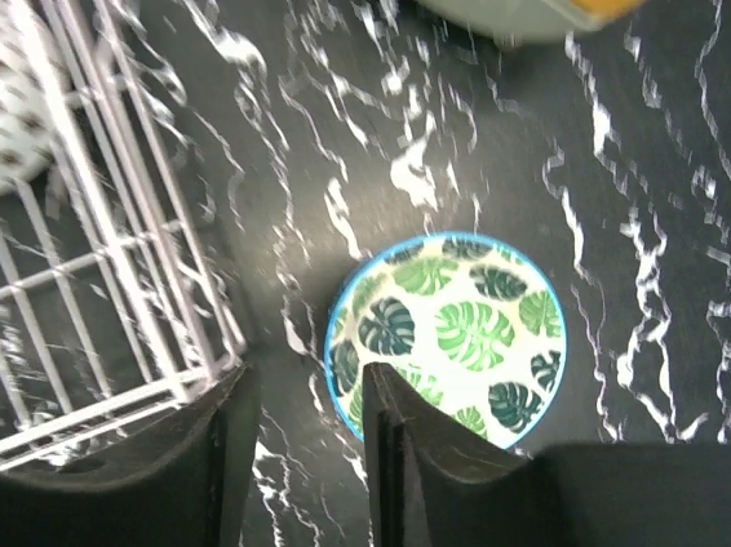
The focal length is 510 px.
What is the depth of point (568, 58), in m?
0.322
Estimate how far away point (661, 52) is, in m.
0.321
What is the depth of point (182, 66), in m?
0.322
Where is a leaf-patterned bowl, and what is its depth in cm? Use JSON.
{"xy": [455, 308], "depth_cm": 29.2}
